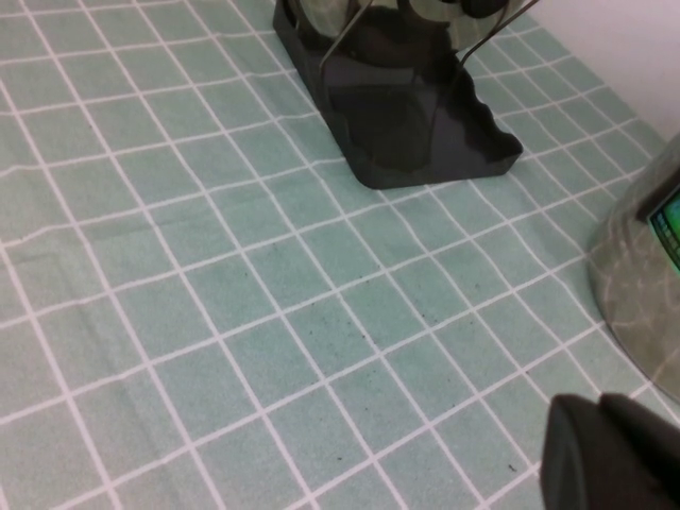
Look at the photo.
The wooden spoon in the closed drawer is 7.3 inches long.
what depth is the rack near column 409, row 118 at
Answer in centimeters.

51.1 cm.

Is pixel column 481, row 313 less than 80 cm away from where the picture was taken? (yes/no)

Yes.

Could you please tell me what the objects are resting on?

A green checked tablecloth

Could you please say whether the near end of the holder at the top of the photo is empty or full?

The near end of the holder looks empty.

How far does the camera sit from pixel column 407, row 130 (centimeters)?

50.2 cm.

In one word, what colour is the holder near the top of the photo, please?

Black

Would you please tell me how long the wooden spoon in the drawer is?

The wooden spoon is 7.3 inches long.

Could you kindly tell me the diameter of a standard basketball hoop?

A standard basketball hoop is 18 inches (about 46 cm) in diameter.

Between pixel column 128, row 410 and the rack near column 409, row 118, how far is it (centimeters)?

31.5 cm.

